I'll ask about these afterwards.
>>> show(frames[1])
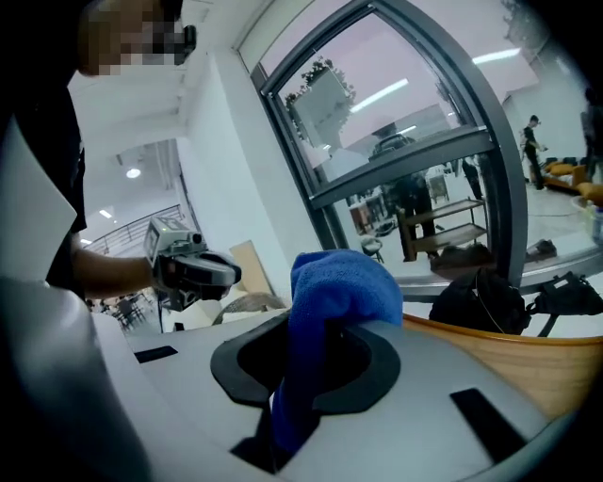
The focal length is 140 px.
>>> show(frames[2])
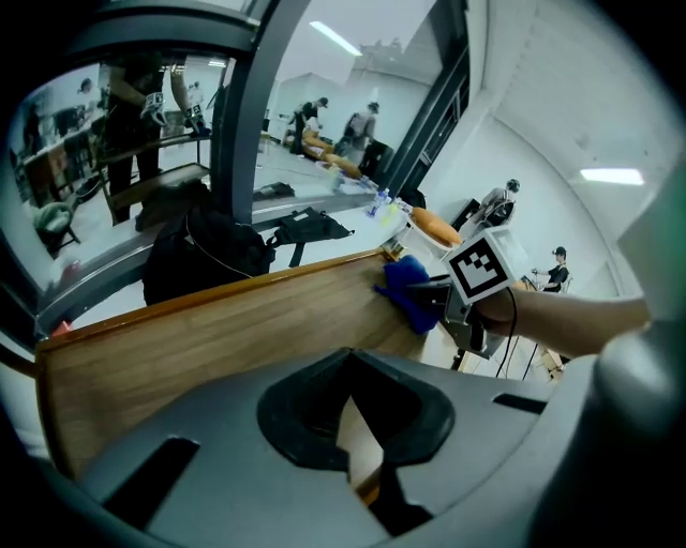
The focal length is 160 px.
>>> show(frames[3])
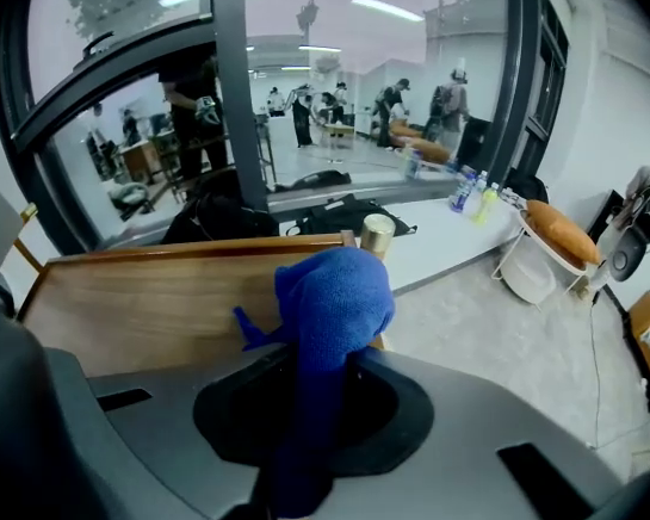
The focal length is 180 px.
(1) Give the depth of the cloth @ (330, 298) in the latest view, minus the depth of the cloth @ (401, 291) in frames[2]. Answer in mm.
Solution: -204 mm
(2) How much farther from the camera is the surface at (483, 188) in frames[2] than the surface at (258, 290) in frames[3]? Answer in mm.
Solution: 1895 mm
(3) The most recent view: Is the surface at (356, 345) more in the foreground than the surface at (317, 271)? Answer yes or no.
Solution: yes
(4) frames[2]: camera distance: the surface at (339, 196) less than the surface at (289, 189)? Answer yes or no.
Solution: no
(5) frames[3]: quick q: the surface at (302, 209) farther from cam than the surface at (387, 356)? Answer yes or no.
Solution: yes
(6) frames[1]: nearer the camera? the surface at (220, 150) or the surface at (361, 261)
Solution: the surface at (361, 261)
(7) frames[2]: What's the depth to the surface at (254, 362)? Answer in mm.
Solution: 149 mm
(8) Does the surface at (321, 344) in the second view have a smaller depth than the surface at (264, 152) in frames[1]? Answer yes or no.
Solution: yes
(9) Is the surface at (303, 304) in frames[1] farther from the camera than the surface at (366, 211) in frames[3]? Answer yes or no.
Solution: no
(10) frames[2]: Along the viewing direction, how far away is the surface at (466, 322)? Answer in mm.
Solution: 175 mm
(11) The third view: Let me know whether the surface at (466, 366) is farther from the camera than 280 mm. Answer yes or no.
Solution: yes
